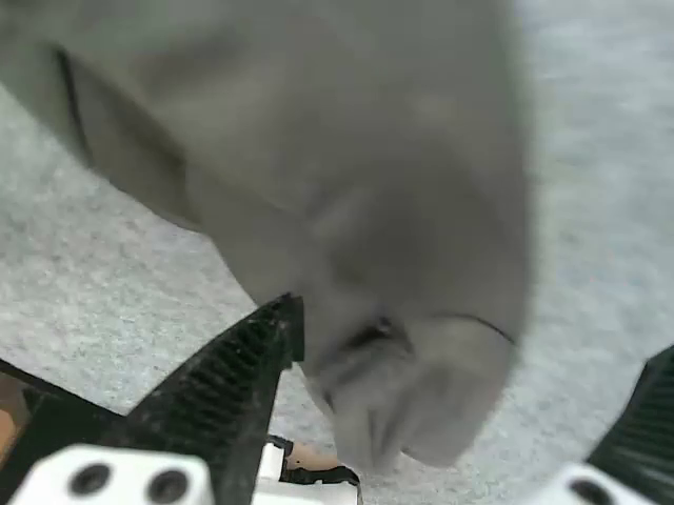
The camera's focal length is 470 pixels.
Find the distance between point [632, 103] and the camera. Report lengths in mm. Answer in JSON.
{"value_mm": 125}
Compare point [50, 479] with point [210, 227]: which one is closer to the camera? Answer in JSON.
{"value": "point [50, 479]"}
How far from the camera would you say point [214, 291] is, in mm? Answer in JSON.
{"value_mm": 172}
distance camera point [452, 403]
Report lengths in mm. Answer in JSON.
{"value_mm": 197}
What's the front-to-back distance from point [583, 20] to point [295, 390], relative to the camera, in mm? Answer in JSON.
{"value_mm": 89}
